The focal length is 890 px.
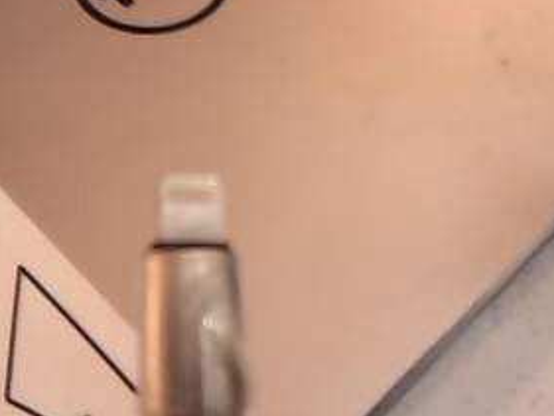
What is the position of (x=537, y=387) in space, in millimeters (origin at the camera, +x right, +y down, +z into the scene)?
(56, 38, 192)

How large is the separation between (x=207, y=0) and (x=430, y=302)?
0.307ft

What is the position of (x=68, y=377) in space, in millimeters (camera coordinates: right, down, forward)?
(-39, 32, 170)

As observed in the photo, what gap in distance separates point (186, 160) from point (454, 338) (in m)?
0.068

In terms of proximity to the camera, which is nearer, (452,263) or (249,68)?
(452,263)

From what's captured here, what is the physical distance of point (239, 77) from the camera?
206 millimetres

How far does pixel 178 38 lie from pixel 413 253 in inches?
3.04

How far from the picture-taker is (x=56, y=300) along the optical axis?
0.584 ft

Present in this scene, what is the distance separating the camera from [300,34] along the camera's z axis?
213 mm

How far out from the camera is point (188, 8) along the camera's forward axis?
0.217 meters

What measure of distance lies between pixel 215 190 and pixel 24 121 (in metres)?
0.047

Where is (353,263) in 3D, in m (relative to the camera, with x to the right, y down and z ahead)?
(0.016, 0.011, 0.182)

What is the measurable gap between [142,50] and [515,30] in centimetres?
9.0

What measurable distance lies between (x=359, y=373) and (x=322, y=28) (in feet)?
0.284

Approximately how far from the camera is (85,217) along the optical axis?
0.187 meters

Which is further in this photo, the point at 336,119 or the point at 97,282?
the point at 336,119

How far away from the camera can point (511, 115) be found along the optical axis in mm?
201

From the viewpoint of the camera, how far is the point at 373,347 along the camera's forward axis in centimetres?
17.3

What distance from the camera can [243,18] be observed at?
0.706 ft

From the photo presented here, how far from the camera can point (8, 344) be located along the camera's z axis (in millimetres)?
173
